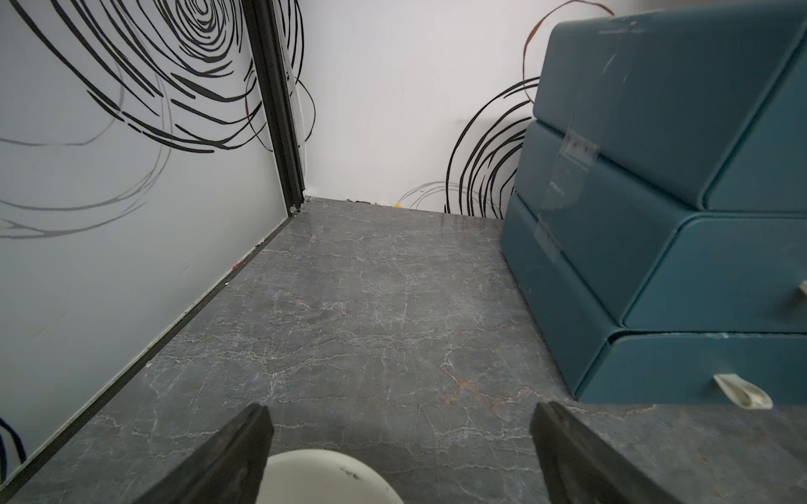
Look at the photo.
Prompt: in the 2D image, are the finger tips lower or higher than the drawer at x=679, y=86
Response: Lower

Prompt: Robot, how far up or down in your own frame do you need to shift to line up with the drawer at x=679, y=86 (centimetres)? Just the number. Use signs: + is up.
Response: 9.5

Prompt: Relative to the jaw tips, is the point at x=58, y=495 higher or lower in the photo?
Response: Lower

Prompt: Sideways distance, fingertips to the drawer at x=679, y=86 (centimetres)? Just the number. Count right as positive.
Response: 13.3

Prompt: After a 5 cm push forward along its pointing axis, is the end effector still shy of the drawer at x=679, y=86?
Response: Yes

